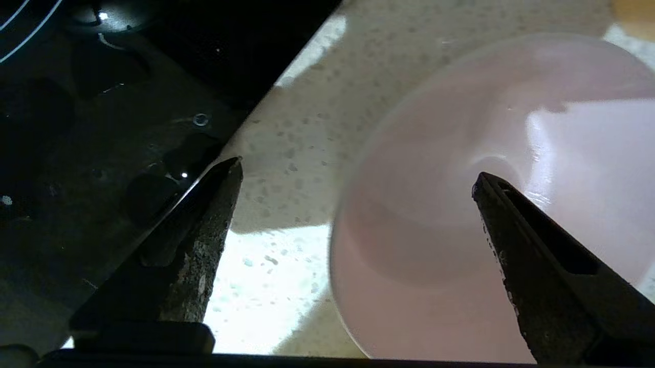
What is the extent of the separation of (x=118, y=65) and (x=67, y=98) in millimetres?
20

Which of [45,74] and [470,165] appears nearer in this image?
[45,74]

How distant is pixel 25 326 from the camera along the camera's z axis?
0.13 metres

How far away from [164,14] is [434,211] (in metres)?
0.13

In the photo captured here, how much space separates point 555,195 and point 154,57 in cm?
17.1

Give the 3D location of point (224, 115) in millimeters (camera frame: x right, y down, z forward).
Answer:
(-37, -26, 117)

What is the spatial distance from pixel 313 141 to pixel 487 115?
7.3cm

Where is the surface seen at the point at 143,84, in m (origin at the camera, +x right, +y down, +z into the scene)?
(-0.061, -0.035, 0.108)

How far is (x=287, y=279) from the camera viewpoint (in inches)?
5.81

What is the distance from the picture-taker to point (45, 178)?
112 mm

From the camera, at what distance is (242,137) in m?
0.12

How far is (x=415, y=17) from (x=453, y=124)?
0.144 feet

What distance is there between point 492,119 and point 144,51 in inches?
5.20

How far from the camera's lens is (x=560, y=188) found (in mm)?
148

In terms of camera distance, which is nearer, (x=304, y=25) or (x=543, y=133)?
(x=304, y=25)

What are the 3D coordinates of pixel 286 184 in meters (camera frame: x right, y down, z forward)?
(-0.016, -0.002, 0.132)

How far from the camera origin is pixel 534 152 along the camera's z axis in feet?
0.47

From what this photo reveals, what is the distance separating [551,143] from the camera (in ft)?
0.46

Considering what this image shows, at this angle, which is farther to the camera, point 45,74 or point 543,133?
point 543,133

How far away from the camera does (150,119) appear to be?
0.11 meters

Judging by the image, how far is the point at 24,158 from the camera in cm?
10.8
